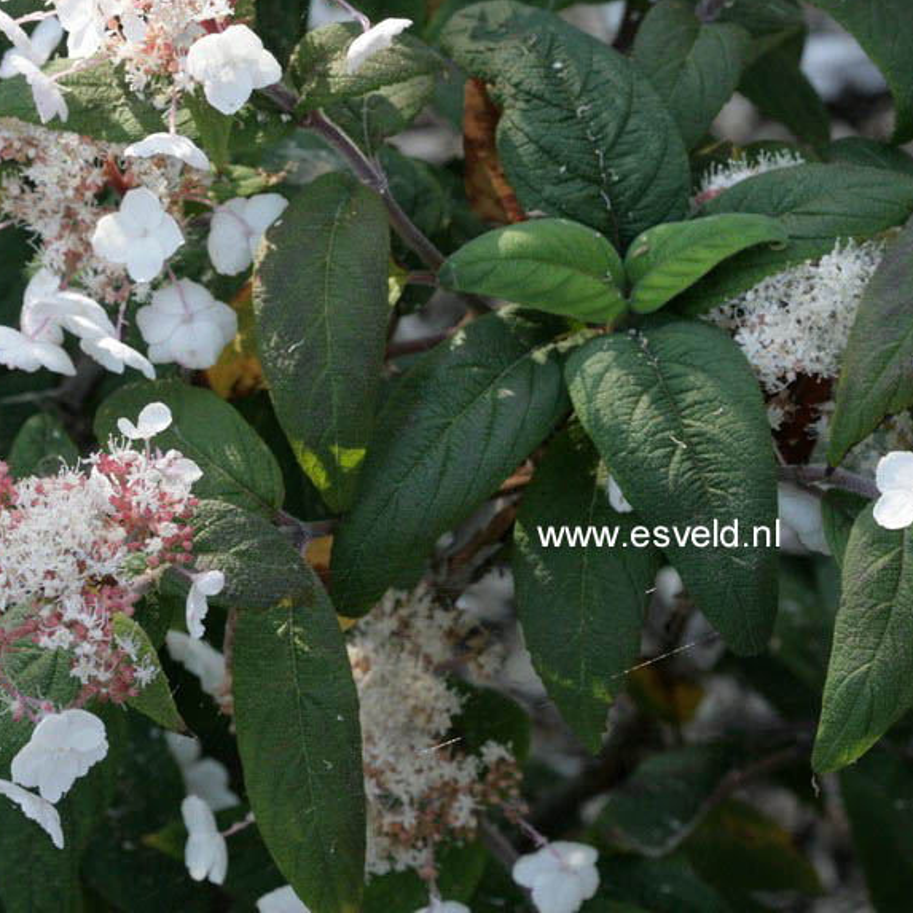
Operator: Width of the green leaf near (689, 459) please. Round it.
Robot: 4 cm
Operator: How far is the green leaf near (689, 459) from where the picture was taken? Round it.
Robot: 72 cm
